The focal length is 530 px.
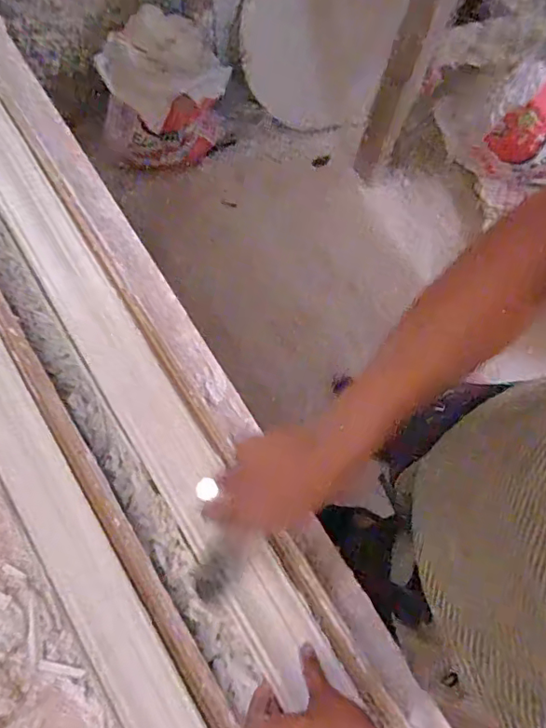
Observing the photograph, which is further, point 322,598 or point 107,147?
point 107,147

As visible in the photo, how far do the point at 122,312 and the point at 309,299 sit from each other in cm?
118.9

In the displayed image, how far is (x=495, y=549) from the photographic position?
0.45m

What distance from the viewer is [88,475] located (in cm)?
60.2

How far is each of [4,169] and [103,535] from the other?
1.525 feet

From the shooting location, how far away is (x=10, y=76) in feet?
2.47

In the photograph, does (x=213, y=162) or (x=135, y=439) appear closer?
(x=135, y=439)

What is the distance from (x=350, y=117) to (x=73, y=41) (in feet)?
2.71

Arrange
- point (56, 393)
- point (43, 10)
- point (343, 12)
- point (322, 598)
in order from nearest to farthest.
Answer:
point (322, 598)
point (56, 393)
point (43, 10)
point (343, 12)

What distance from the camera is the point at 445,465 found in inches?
19.72

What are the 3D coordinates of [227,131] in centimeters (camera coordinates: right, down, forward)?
(-13.7, -70.4, 158.3)

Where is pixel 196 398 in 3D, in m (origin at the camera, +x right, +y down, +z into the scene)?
(-0.092, 0.041, 0.632)

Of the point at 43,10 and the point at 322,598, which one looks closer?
the point at 322,598

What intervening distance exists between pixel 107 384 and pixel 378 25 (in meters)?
1.36

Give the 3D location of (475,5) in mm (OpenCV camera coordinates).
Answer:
(393, -698, 1010)

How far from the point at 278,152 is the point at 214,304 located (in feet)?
1.78

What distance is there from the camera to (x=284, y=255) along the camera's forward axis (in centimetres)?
177.2

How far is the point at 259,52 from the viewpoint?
4.902 ft

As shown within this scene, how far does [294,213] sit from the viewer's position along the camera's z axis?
1841mm

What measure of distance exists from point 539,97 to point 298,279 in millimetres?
853

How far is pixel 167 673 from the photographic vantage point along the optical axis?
53.6 centimetres

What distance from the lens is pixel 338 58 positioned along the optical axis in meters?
1.59

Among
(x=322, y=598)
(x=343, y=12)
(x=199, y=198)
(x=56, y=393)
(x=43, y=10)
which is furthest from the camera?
(x=199, y=198)
